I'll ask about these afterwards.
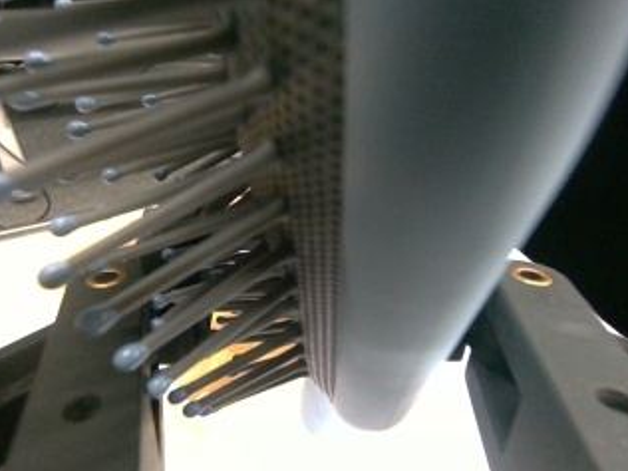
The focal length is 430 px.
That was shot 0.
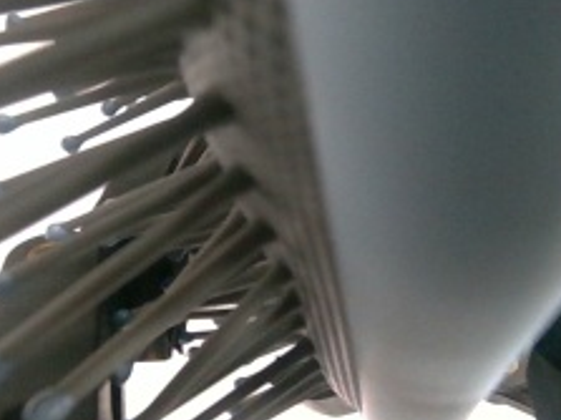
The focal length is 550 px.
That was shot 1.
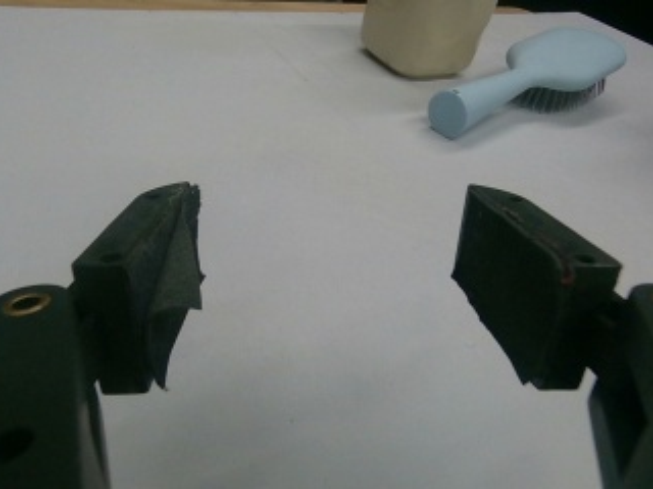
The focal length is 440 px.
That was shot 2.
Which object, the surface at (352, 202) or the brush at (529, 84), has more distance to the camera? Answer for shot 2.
The brush at (529, 84).
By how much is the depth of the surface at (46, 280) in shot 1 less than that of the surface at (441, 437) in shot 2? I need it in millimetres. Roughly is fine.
66 mm.
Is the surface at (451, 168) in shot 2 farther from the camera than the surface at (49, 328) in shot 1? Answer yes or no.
Yes.
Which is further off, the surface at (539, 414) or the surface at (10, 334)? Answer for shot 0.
The surface at (10, 334).
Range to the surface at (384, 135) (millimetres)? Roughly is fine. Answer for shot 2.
284 mm.
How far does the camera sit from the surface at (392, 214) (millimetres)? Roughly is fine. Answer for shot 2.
224 mm.
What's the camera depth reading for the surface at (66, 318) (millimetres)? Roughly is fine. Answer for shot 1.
67 mm.
